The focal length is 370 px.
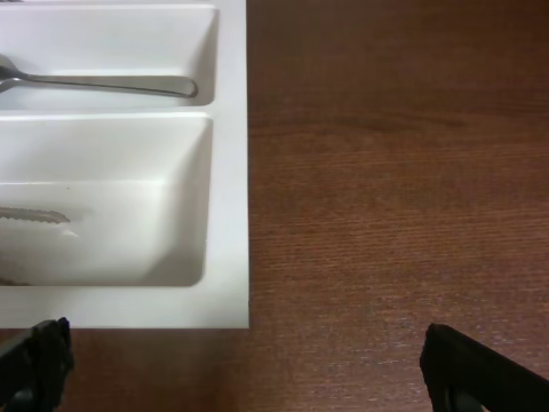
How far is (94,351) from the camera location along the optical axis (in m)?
0.175

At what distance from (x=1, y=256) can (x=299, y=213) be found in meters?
0.174

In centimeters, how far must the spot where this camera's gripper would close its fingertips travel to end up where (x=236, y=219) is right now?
7.6

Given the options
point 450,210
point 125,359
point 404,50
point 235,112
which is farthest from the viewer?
point 404,50

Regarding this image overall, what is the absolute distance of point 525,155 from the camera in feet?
0.849

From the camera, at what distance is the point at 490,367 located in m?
0.074

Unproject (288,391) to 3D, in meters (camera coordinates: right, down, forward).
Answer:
(0.006, 0.087, 0.174)

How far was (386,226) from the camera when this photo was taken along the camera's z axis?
0.223 m

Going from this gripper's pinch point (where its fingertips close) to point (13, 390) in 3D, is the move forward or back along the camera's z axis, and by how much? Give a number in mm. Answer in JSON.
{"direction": "back", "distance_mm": 25}

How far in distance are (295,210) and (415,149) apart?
3.77 inches

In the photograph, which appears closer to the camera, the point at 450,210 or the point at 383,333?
the point at 383,333

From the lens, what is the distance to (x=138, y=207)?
22.1cm

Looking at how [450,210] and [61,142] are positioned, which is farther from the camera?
[450,210]

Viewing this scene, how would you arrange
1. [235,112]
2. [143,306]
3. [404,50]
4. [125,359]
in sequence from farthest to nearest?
[404,50] → [235,112] → [125,359] → [143,306]

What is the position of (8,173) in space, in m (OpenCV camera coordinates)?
(-0.167, -0.021, 0.219)

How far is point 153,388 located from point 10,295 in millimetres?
76

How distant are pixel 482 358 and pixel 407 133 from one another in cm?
20.8

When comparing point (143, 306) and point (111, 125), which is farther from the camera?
point (111, 125)

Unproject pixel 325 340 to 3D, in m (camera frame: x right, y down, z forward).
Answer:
(0.025, 0.067, 0.188)

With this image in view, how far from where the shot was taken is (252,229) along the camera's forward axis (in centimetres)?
21.6

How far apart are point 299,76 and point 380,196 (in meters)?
0.117

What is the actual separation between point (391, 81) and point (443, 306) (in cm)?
17.1

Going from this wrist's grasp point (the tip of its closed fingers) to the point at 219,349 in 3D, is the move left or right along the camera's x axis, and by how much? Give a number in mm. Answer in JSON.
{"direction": "left", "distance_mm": 19}

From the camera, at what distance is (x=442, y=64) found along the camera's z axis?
304mm

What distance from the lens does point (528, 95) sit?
28.9cm

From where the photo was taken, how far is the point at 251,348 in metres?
0.182

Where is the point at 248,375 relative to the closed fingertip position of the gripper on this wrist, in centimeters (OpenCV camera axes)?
(-0.4, 4.6, 8.1)
